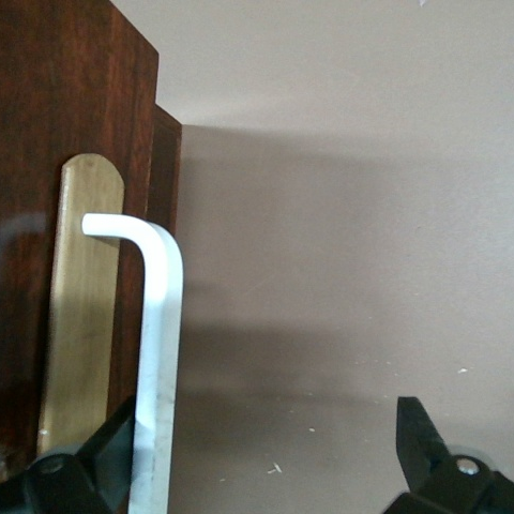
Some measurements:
Tell me the sideways offset of the handle relative to the end effector. -> 3.4 cm to the left
Looking at this photo, what's the depth of the handle? -> Around 13.4 cm
How far vertically does the handle sit from the gripper's forward line, in the gripper's own frame? -> 5.5 cm up
